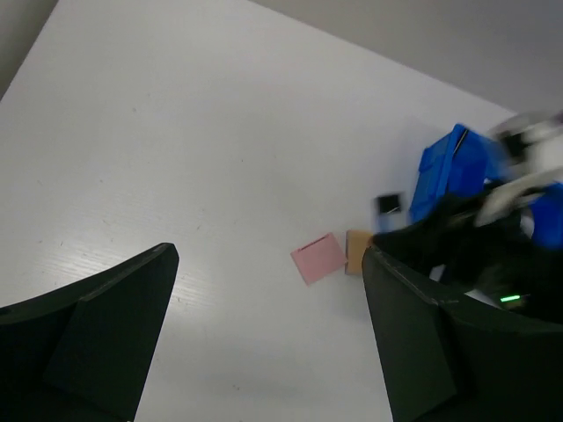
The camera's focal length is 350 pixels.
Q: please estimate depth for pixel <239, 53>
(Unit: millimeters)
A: 567
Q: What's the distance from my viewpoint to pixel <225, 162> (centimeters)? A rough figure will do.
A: 51
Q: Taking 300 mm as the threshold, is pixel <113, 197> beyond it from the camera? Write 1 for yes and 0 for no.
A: 1
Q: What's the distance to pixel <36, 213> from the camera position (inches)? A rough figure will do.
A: 16
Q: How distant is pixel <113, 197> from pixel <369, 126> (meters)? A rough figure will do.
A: 0.42
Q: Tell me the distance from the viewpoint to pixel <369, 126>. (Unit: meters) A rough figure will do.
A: 0.60
